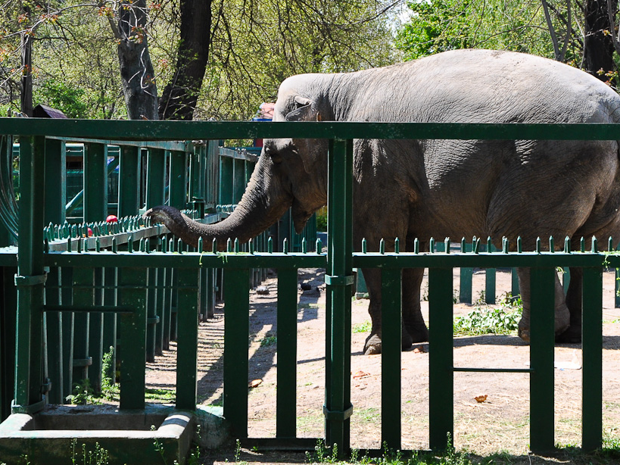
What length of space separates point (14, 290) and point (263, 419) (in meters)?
2.04

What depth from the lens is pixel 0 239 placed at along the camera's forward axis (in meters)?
8.57

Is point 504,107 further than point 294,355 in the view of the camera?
Yes

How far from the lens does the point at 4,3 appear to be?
94.1 feet

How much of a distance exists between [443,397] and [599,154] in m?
4.70

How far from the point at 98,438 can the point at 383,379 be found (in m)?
1.51

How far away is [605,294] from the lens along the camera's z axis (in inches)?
868

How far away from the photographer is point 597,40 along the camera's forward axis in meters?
29.9

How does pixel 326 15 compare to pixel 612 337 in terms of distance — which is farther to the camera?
pixel 326 15

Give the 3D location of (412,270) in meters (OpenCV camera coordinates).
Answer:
(0.88, 0.33, 14.45)

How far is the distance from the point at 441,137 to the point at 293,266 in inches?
35.0

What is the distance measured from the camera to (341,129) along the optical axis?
7.44 m

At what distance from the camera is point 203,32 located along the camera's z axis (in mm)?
30553

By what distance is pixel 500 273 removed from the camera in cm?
2611

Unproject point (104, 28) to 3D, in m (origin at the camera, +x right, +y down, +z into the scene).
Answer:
(-3.82, -3.79, 31.39)

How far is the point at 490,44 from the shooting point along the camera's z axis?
33.9m

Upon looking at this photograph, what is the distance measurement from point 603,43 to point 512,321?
15.8m

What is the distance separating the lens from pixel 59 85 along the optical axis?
6183 centimetres

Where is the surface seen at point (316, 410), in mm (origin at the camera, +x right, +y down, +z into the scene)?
(38, 995, 9452)

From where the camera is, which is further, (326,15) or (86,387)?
(326,15)

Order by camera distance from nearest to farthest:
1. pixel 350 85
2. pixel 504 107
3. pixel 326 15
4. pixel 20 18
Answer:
pixel 504 107 < pixel 350 85 < pixel 20 18 < pixel 326 15

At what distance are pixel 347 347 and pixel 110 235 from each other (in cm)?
400

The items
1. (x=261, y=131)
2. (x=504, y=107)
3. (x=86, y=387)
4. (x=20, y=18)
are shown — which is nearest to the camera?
(x=261, y=131)
